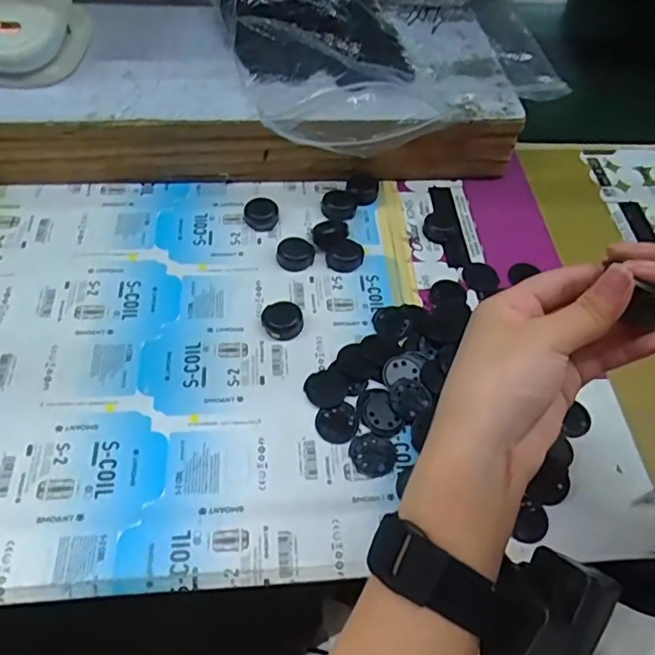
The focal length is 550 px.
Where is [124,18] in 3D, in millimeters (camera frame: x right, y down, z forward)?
(-201, -305, 543)

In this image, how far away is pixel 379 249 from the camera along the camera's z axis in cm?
47.0

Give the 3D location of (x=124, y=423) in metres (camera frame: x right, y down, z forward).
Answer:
(-0.136, 0.064, 0.369)

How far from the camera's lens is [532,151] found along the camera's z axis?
545 mm

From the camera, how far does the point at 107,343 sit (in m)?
0.404

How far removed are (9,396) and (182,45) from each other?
35.4 centimetres

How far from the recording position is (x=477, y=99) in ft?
1.614

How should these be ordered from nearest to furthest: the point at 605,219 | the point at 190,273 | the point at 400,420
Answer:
the point at 400,420 < the point at 190,273 < the point at 605,219

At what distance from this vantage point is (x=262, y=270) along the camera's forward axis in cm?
45.2

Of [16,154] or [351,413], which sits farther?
[16,154]

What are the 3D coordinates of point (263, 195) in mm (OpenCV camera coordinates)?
(-58, -119, 498)

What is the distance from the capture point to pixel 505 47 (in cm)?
53.3

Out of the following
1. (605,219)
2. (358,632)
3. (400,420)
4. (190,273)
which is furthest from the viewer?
(605,219)

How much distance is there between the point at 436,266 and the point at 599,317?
240 mm

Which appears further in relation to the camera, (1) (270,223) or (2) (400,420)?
(1) (270,223)

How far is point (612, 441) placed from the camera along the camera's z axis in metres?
0.388

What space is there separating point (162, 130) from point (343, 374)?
0.257 metres

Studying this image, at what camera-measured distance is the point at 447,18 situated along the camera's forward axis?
0.572 metres

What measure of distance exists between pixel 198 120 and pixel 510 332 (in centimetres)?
33.7

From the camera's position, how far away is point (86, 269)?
1.446 feet

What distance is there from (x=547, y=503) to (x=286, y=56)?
398 millimetres

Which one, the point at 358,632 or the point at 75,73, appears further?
the point at 75,73

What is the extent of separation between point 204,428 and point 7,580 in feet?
0.450
